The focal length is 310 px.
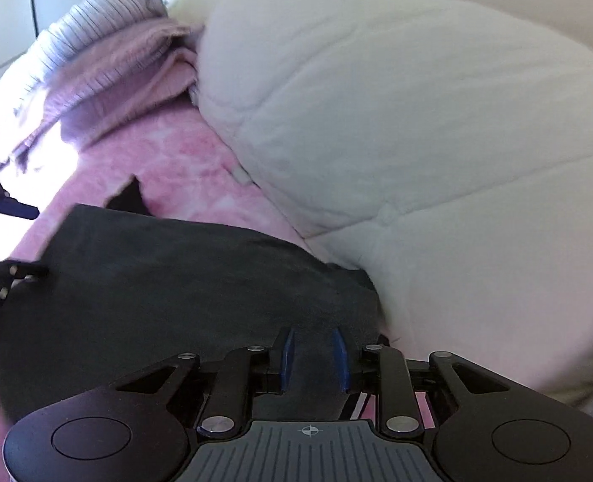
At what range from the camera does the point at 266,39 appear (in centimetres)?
32.7

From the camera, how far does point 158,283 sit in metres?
0.22

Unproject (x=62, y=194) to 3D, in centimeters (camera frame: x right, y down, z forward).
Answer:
(-37.6, -8.0, 41.0)

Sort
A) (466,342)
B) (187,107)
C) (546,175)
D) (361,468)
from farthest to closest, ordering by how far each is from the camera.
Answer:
(187,107)
(466,342)
(546,175)
(361,468)

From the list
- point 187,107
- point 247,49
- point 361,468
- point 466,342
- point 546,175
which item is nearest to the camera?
point 361,468

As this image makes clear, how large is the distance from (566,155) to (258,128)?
0.31 m

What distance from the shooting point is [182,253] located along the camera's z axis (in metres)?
0.23

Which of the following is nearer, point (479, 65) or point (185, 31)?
point (479, 65)

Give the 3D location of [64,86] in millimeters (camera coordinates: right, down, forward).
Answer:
(-420, -287, 414)

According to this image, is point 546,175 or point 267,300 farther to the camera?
point 267,300

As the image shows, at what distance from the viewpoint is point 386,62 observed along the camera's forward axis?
21.4 cm

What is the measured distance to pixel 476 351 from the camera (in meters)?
0.19

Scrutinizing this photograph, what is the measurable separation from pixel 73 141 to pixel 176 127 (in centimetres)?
22.1

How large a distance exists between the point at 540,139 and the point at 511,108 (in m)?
0.03

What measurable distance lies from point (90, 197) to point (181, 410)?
1.465 feet

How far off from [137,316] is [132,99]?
0.49 meters

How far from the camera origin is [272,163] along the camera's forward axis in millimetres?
343

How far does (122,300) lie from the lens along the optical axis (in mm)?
209

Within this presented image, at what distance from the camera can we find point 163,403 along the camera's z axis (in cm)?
6.1

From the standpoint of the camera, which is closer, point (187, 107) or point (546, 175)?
point (546, 175)

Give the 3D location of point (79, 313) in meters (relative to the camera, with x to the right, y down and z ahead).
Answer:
(-0.170, 0.054, 0.203)

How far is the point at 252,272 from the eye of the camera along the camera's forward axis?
0.713 ft

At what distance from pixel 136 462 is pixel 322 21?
1.131ft
